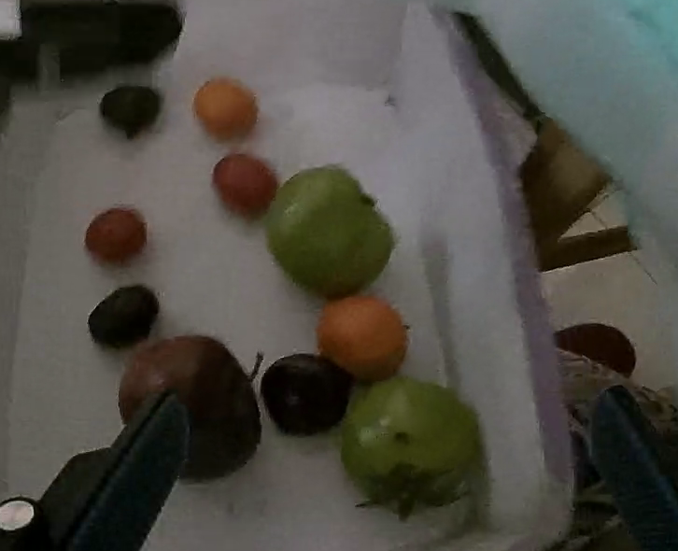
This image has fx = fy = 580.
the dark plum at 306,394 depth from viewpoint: 0.257 meters
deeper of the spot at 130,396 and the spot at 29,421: The spot at 29,421
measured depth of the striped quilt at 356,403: Not in view
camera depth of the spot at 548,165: 0.226 meters
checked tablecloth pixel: Not in the image
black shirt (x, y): Not in this picture
